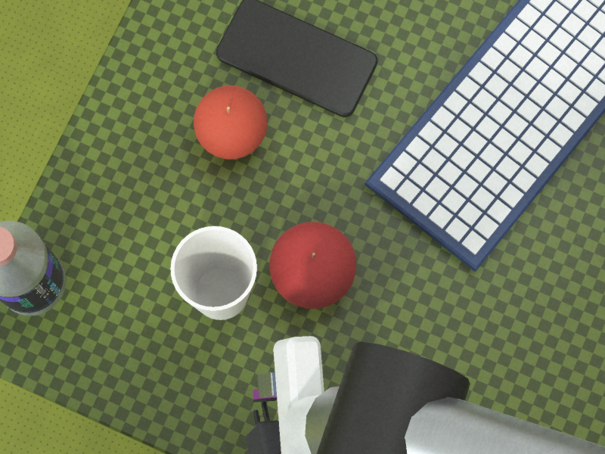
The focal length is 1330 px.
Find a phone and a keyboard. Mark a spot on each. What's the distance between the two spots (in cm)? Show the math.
Phone: pixel (297, 57), depth ≈ 126.3 cm
Keyboard: pixel (501, 127), depth ≈ 124.2 cm
Gap across the image ≈ 20.2 cm
Depth gap = 126.3 − 124.2 = 2.1 cm
Straight-line distance = √(gap across the image² + depth gap²) = √(20.2² + 2.1²) = 20.3 cm
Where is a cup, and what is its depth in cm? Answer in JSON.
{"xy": [214, 271], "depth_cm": 121.8}
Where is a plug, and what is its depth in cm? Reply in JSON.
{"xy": [264, 434], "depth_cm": 107.0}
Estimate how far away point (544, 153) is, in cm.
123.3
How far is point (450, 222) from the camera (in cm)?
122.0
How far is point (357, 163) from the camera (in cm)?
124.8
